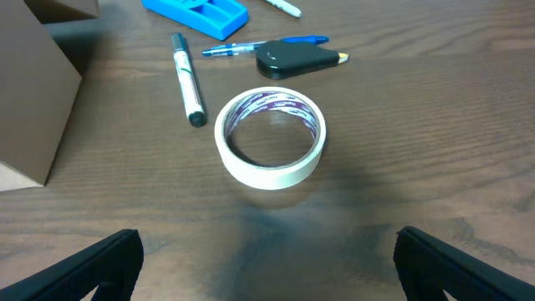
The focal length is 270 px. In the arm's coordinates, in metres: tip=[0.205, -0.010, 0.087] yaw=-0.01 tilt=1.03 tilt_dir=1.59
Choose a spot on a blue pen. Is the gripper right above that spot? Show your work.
Blue pen: pixel (231, 49)
Where the gripper would land: (271, 288)
Gap right in the picture ~ -0.043 m
Gap up in the picture ~ 0.239 m
Picture right, in the arm's axes = (cos(yaw), sin(yaw)) = (cos(-0.01), sin(-0.01)) = (1.000, -0.010)
Picture up, in the arm's axes = (-sin(yaw), cos(yaw)) = (0.010, 1.000)
Move = gap right * picture right + gap up * picture up = -0.043 * (1.000, -0.010) + 0.239 * (0.010, 1.000) = (-0.041, 0.239) m
New position = tip + move = (0.205, -0.010) + (-0.041, 0.239) = (0.164, 0.229) m
Distance to move = sqrt((-0.041)**2 + 0.239**2) = 0.242 m
Lined up (within 0.02 m)? 0.242 >= 0.02, so no
